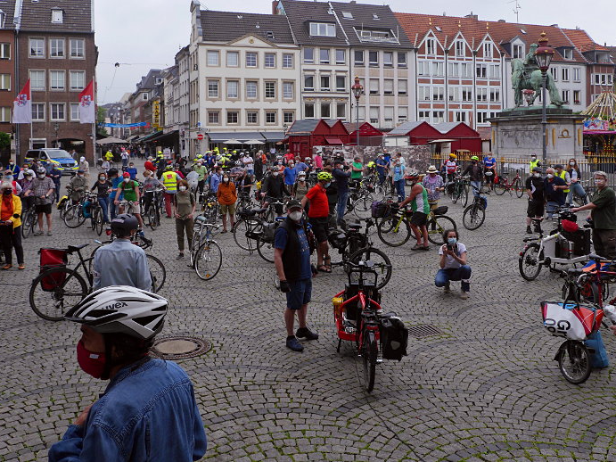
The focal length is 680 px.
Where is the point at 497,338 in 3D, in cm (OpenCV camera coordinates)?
(234, 132, 834)

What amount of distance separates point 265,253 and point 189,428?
11.6 meters

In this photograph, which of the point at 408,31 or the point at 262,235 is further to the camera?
the point at 408,31

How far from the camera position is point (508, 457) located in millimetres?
5159

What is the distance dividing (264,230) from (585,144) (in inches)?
1553

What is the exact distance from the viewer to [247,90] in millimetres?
67071

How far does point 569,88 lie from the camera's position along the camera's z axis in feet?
256

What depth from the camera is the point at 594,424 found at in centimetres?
579

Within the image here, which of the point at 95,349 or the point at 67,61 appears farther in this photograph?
the point at 67,61

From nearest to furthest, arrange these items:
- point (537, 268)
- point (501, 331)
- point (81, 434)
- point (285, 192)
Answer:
point (81, 434) < point (501, 331) < point (537, 268) < point (285, 192)

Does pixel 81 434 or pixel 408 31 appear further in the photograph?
pixel 408 31

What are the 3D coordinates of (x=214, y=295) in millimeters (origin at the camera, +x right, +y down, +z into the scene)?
(-1490, 1029, 10838)

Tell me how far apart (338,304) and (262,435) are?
2.46m

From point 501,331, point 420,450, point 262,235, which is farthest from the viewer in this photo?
point 262,235

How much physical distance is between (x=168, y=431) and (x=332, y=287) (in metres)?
8.93

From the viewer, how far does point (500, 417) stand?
234 inches

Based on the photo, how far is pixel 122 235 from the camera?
23.0 ft

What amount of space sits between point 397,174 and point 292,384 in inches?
657

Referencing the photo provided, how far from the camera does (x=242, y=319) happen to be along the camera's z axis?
9308 mm

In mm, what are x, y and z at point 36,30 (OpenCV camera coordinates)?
(-22628, -16658, 56819)

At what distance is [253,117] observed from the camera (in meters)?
67.4

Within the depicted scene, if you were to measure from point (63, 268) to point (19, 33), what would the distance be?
53.9 m

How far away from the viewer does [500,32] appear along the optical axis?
76.7m
